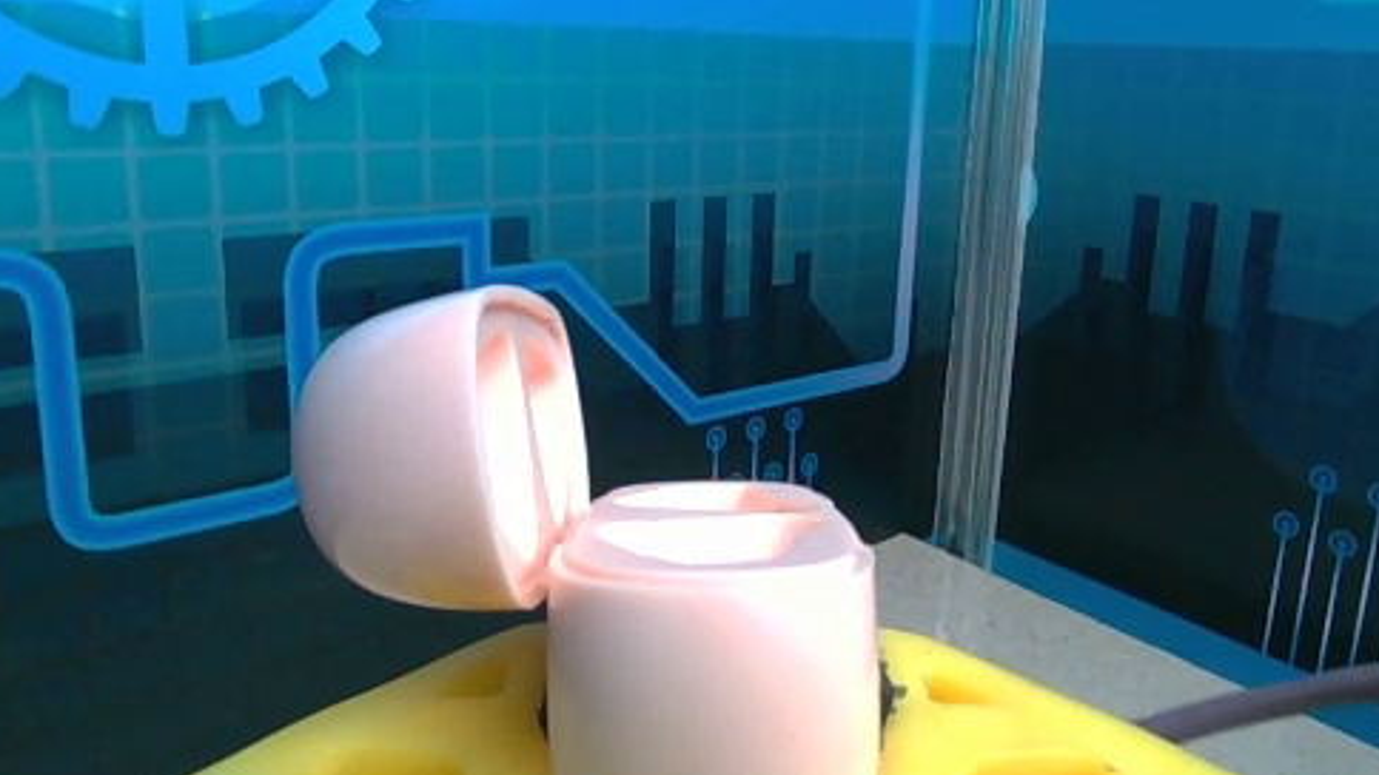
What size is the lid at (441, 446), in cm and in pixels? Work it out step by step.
True size ≈ 2.1 cm
Edges: (441, 297), (441, 605)
Size in pixels = 605 - 297 = 308 px
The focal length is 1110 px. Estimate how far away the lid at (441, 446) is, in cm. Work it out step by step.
Depth = focal length · true size / size in pixels = 1110 · 2.1 / 308 = 7.6 cm
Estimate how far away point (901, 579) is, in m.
0.848
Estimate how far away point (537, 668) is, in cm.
8.2
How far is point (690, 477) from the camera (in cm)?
77.5
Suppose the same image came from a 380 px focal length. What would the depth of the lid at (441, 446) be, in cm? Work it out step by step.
Depth = focal length · true size / size in pixels = 380 · 2.1 / 308 = 2.6 cm
